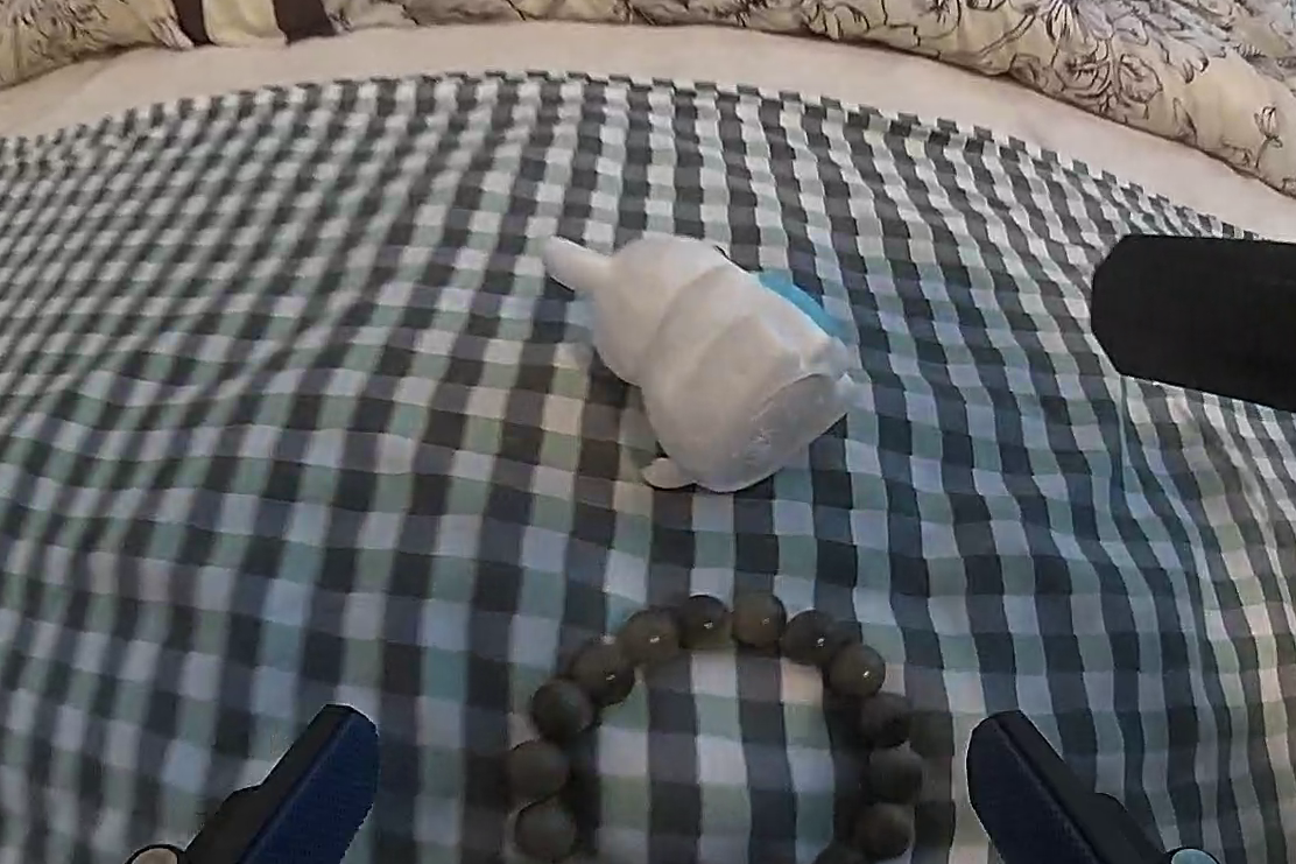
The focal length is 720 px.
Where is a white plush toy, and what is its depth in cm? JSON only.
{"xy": [734, 360], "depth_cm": 13.7}
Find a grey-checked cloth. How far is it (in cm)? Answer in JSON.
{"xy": [177, 429], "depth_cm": 16.0}
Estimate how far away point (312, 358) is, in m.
0.17
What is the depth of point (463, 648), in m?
0.14
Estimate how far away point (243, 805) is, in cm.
7.5
